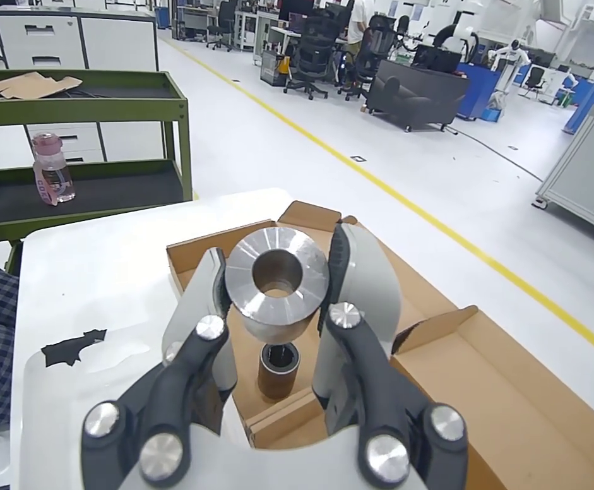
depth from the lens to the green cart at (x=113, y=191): 102 cm
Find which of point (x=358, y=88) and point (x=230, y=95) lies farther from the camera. point (x=358, y=88)
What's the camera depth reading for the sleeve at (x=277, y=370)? 36 cm
